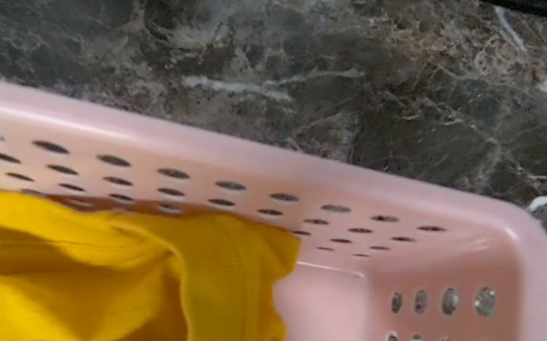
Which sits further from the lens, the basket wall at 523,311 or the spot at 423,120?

spot at 423,120

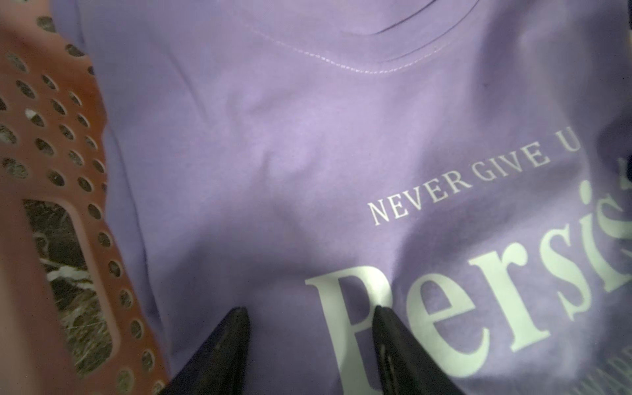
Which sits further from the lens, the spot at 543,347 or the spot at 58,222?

spot at 58,222

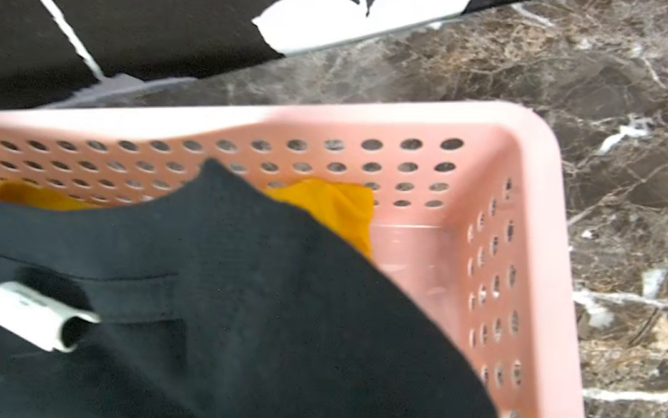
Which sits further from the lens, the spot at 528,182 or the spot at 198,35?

spot at 198,35

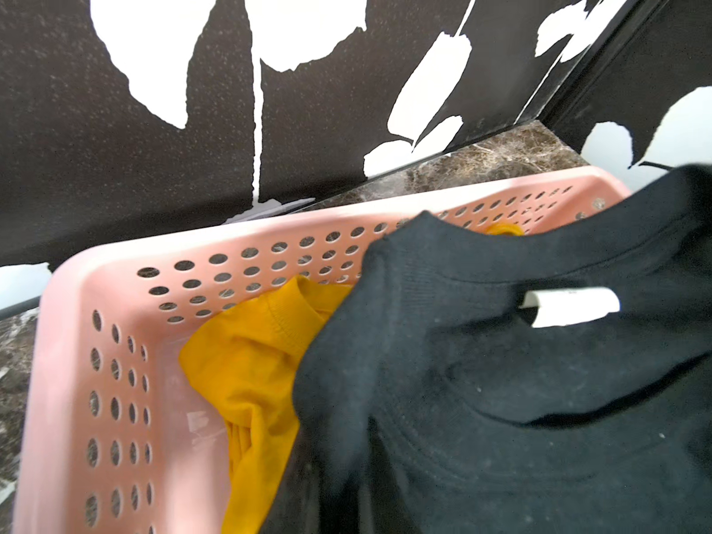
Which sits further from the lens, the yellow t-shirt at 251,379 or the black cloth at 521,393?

yellow t-shirt

